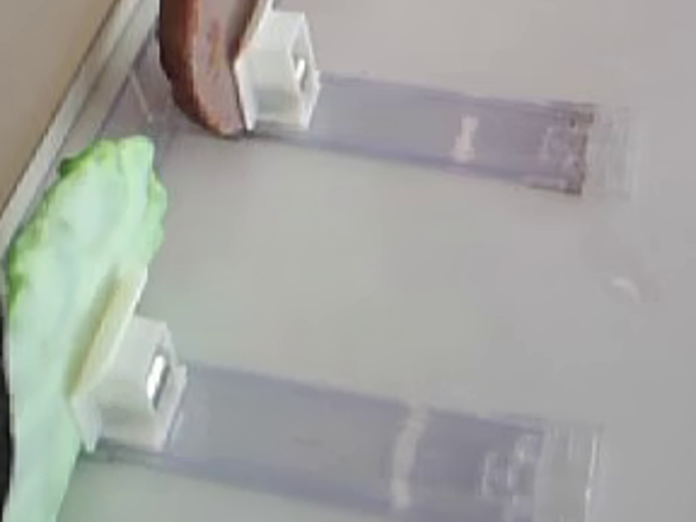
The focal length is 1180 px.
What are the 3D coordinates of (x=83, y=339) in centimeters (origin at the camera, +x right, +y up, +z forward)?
(-7.0, -2.0, 31.9)

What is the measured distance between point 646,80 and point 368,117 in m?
0.104

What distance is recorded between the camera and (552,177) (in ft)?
1.340

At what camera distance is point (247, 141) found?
0.426 metres

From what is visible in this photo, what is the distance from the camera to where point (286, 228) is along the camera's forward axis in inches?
15.90

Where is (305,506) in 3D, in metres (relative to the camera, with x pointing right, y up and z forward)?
(-0.012, -0.070, 0.350)

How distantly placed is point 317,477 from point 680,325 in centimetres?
12.2

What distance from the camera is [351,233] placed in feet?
1.315

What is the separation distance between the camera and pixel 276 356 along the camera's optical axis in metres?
0.377

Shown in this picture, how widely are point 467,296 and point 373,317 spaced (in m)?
0.031

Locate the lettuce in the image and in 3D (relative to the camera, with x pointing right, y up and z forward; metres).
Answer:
[80, 310], at (-0.069, -0.013, 0.311)

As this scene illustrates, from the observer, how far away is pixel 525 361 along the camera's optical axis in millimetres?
370

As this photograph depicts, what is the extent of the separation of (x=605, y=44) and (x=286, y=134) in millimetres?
127

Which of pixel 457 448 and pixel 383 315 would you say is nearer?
pixel 457 448

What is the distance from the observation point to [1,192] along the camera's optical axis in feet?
1.374

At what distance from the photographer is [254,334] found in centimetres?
38.2

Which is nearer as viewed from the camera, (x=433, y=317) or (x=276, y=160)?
(x=433, y=317)

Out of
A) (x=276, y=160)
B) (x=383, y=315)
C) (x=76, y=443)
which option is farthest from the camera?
(x=276, y=160)
